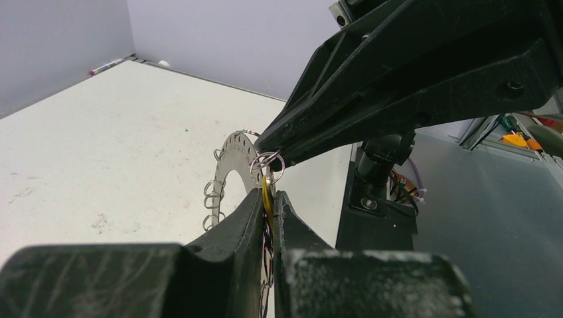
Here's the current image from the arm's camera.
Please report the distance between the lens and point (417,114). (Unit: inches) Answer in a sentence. Along the camera's viewing axis, point (417,114) is 5.0 in out.
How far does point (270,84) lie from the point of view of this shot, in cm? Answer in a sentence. Point (270,84) sits 86.2 cm from the camera.
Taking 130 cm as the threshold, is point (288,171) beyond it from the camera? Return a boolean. False
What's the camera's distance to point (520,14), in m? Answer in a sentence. The depth of point (520,14) is 0.094 m.
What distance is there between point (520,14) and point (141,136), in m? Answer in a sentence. The actual distance between point (520,14) and point (141,136) is close to 0.630 m.
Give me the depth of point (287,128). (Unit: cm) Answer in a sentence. The depth of point (287,128) is 14.4 cm.
